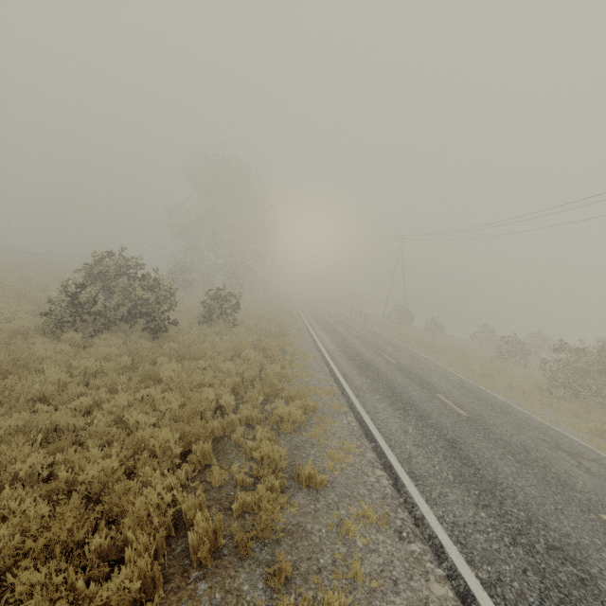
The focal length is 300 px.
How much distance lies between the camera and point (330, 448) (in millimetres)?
6926

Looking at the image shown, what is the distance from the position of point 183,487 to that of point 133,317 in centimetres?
898

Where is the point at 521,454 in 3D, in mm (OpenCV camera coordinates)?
(5563, 3849, 7723)

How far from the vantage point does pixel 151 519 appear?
4.07m

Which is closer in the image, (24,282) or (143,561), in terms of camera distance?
(143,561)

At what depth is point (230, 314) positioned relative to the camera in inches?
661

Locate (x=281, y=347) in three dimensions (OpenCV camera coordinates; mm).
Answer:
(-1069, 2257, 15203)

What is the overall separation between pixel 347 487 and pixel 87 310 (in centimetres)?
1156

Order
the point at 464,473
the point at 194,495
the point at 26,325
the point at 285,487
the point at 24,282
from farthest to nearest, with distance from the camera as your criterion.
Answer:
the point at 24,282
the point at 26,325
the point at 464,473
the point at 285,487
the point at 194,495

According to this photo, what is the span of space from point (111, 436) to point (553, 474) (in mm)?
9616

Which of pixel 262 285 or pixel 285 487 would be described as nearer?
pixel 285 487

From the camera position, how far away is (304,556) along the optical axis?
4102 millimetres

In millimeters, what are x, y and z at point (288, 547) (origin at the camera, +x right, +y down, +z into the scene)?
(-203, 3383, 4188)

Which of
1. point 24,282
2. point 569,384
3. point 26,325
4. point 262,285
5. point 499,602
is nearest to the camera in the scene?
point 499,602

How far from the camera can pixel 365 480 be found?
19.6 ft

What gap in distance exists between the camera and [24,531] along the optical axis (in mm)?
3746

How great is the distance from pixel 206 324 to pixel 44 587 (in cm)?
1410

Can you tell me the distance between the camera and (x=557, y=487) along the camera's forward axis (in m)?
6.45

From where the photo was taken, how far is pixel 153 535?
4.07 meters

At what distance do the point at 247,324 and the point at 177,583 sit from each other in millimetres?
15832

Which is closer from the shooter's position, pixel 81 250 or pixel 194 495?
pixel 194 495

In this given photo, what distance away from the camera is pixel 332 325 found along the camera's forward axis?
85.6 feet

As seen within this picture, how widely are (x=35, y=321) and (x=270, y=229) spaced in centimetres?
3402
